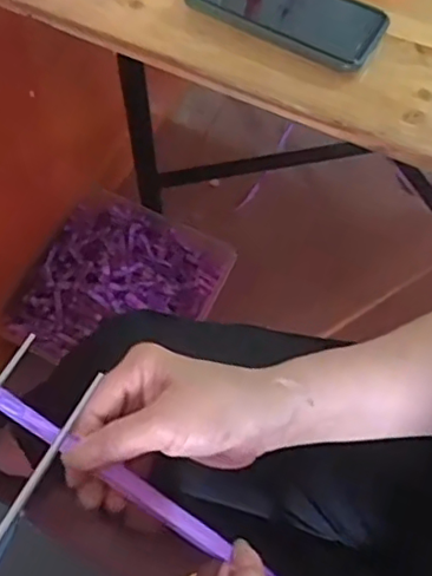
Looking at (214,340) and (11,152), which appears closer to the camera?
(214,340)

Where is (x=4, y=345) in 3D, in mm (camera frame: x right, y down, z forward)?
(-333, 85, 1056)

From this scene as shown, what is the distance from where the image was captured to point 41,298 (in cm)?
108.0

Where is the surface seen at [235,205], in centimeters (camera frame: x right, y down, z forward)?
(3.8, -16.4, 129.3)

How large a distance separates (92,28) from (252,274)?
87.7 cm

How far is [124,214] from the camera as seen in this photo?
1134mm

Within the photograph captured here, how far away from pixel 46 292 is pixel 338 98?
2.307 feet

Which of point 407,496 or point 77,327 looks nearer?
point 407,496

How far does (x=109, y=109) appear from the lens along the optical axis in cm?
95.4

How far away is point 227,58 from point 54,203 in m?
0.597

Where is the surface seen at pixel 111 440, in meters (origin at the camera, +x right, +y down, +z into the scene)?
(-0.059, 0.084, 0.391)

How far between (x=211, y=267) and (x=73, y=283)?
233mm

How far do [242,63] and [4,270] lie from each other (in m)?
0.658

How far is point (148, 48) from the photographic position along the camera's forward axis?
52.2cm

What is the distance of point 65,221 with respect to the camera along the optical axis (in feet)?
3.556

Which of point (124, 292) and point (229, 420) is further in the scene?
point (124, 292)

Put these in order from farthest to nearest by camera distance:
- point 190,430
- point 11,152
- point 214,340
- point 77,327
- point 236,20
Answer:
point 77,327 > point 11,152 > point 214,340 > point 236,20 > point 190,430

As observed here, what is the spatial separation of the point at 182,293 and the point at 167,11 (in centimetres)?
59.5

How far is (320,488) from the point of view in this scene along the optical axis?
51.4cm

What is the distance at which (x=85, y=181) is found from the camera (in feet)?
3.437

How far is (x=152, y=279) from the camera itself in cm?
108.1

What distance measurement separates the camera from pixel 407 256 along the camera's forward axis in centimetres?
127.6

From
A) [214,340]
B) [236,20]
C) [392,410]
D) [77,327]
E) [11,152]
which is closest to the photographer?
[392,410]
